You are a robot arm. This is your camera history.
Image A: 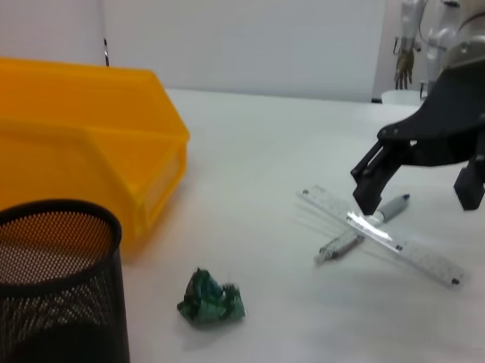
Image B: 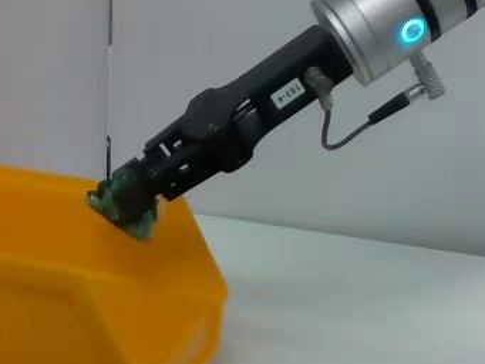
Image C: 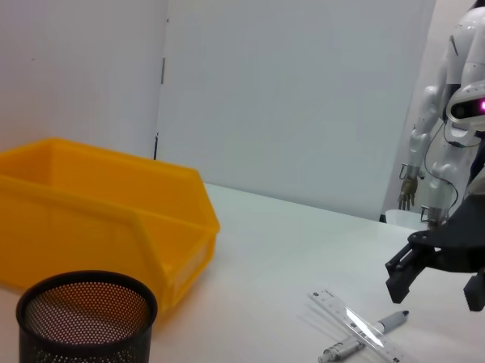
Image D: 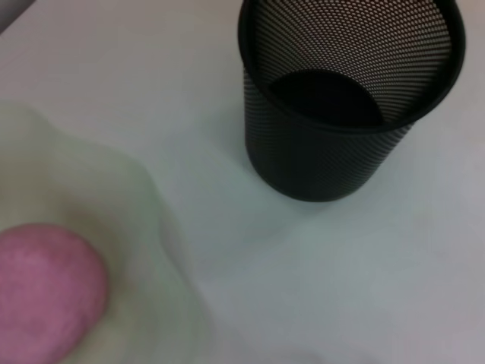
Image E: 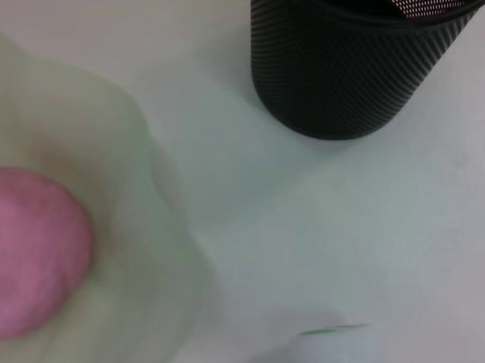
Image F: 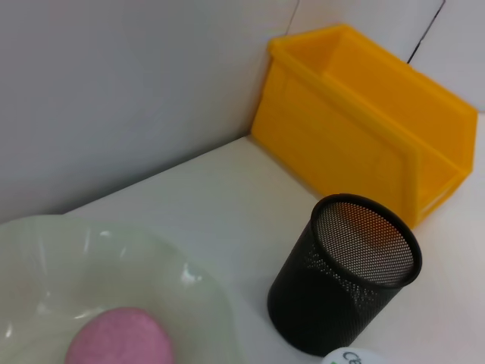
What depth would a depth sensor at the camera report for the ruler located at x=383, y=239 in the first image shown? 18.9 inches.
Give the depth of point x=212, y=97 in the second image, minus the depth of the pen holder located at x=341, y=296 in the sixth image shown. 6.6 inches.
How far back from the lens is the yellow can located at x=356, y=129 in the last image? 17.2 inches.
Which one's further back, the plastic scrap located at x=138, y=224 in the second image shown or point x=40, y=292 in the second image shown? The plastic scrap located at x=138, y=224 in the second image shown.
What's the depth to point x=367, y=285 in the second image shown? 28.4 inches.
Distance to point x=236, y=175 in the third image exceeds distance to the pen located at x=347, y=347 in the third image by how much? 15.6 inches.
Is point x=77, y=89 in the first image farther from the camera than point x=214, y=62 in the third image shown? No.
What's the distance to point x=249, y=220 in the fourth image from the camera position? 10.2 inches.
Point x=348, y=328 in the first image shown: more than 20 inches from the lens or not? No.
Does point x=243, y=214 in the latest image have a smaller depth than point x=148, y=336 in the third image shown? No.
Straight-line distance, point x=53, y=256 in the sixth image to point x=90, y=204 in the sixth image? 3.8 inches.
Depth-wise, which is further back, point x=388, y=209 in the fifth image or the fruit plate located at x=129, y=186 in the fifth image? Point x=388, y=209 in the fifth image.
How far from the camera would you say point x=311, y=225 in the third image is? 29.3 inches.
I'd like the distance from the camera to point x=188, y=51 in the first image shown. 31.9 inches.
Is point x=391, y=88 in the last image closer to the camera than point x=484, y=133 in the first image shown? No.
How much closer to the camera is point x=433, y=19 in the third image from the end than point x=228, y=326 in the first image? 7.7 inches.
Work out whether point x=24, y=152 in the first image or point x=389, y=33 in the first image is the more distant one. Point x=389, y=33 in the first image.
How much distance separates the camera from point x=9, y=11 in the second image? 26.4 inches.
